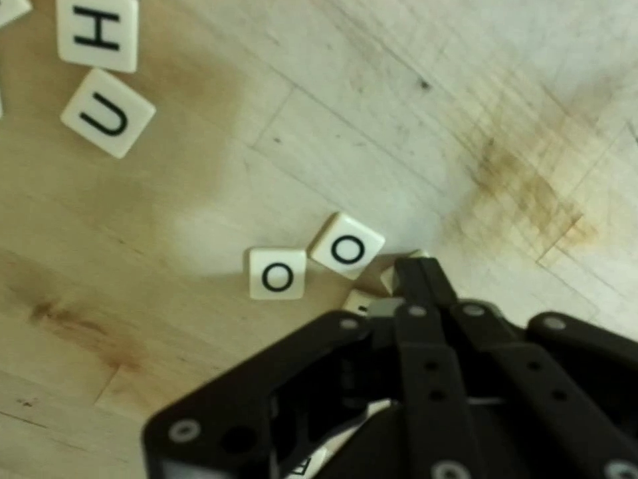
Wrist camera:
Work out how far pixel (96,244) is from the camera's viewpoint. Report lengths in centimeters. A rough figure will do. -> Depth: 16 cm.
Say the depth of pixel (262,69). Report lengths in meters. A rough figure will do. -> Roughly 0.14 m from the viewpoint.
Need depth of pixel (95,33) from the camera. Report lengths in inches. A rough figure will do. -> Maybe 5 in.
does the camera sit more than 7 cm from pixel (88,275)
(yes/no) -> yes
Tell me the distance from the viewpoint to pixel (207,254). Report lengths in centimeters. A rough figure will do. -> Somewhere near 16 cm.
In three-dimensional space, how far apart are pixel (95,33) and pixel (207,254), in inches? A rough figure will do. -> The distance is about 3 in.
